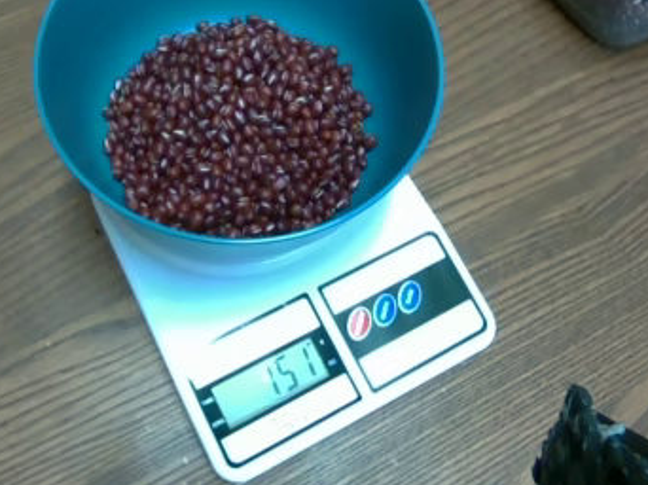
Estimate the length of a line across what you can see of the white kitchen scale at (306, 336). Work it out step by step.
Physical span ≈ 15.2 cm
Edge pixels: (158, 346), (433, 215)
Span in pixels = √((433 − 158)² + (346 − 215)²) = 305 px
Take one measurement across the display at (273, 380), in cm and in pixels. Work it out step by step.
Physical span ≈ 5.1 cm
Edge pixels: (220, 407), (318, 358)
Span in pixels = √((318 − 220)² + (407 − 358)²) = 110 px
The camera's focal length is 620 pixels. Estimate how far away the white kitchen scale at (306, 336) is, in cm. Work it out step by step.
Distance from the camera = focal length × physical span / span in pixels = 620 × 15.2 / 305 = 30.9 cm
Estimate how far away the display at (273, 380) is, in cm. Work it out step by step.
Distance from the camera = focal length × physical span / span in pixels = 620 × 5.1 / 110 = 28.7 cm
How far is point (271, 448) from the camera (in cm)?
27.6
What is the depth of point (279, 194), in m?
0.279
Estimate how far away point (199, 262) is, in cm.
28.2
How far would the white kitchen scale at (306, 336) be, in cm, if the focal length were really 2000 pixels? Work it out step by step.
Distance from the camera = focal length × physical span / span in pixels = 2000 × 15.2 / 305 = 99.7 cm
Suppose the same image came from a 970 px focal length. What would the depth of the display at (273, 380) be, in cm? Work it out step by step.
Distance from the camera = focal length × physical span / span in pixels = 970 × 5.1 / 110 = 45.0 cm
